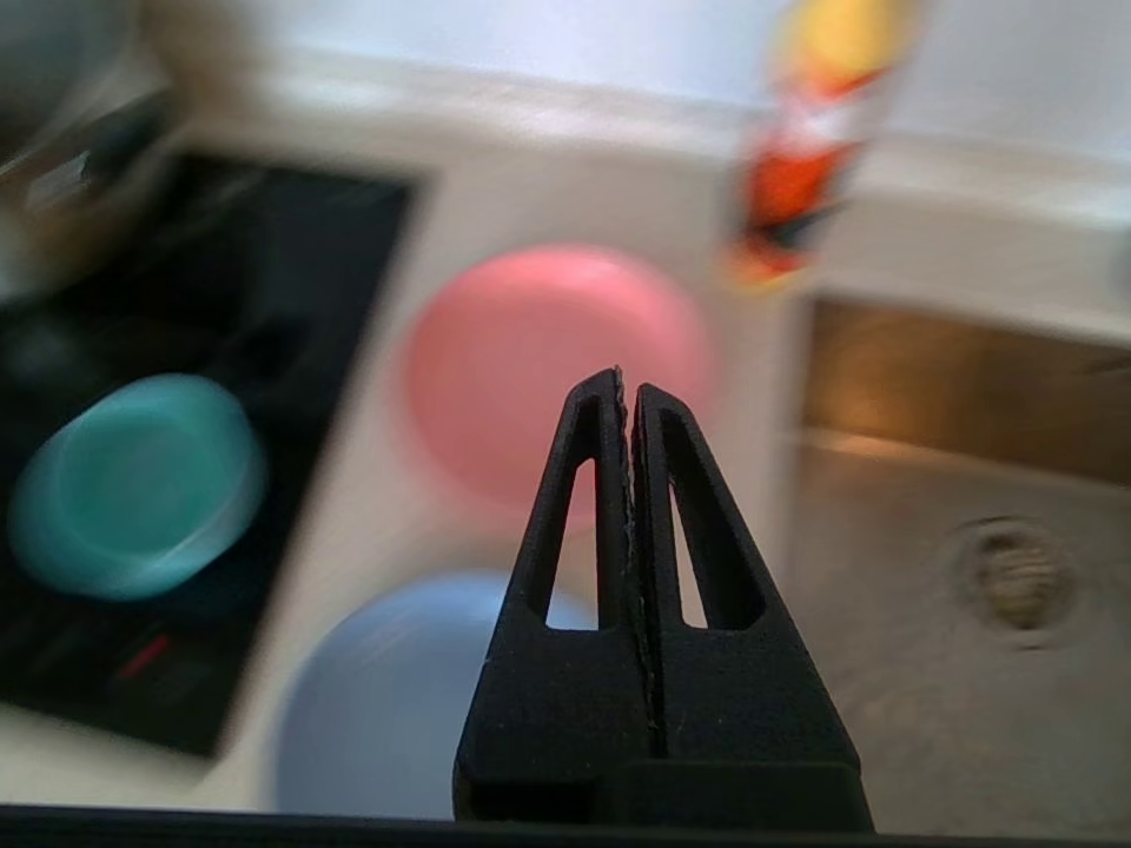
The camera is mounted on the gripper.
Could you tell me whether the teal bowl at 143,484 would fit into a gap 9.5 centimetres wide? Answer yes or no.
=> No.
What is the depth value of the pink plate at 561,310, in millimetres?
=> It's about 540 millimetres away.
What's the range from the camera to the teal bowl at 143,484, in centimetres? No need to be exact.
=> That's 48 centimetres.
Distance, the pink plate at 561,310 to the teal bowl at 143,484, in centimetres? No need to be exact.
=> Around 30 centimetres, point to point.
